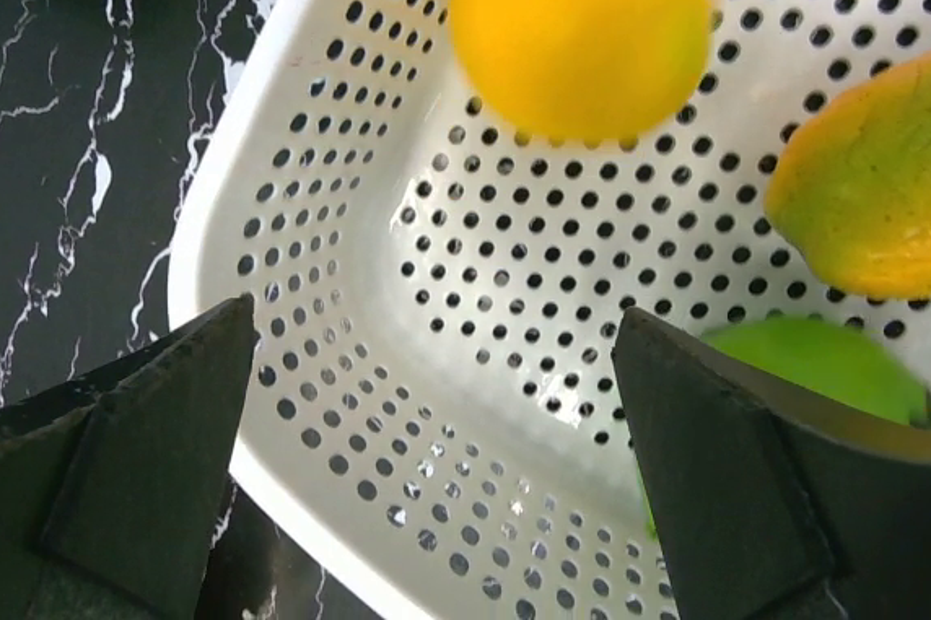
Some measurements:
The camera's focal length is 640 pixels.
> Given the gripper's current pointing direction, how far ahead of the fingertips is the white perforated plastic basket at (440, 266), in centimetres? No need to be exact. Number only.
7
